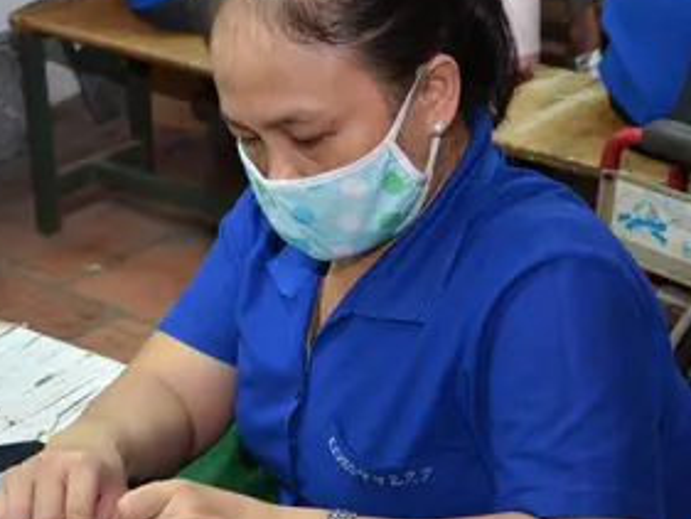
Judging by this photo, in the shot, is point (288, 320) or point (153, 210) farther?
point (153, 210)

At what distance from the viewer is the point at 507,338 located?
4.73 feet

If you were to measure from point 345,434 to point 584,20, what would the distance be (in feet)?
10.3

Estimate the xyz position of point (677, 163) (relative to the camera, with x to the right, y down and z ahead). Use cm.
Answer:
(54, -16, 278)

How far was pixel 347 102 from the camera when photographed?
57.0 inches

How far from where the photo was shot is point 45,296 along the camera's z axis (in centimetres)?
427

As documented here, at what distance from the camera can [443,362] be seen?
149cm

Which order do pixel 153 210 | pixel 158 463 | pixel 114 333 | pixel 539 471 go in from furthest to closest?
pixel 153 210 → pixel 114 333 → pixel 158 463 → pixel 539 471

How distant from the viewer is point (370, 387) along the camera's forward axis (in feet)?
5.09

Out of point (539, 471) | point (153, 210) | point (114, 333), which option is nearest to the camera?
point (539, 471)

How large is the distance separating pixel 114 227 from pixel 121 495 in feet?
10.4

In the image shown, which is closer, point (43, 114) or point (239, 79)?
point (239, 79)

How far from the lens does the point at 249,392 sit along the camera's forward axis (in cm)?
169

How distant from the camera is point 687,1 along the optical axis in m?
3.15

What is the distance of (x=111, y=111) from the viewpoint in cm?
536

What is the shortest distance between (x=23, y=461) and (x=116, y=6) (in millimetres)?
2900

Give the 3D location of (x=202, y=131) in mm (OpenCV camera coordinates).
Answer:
(-447, -401, 5203)

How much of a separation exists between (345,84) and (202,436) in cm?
51

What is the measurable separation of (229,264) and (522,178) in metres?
0.36

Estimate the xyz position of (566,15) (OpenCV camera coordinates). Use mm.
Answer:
(623, -688, 4802)

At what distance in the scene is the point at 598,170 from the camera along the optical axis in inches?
126

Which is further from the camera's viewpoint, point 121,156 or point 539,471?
point 121,156

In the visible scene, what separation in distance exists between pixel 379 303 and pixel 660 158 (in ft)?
4.48
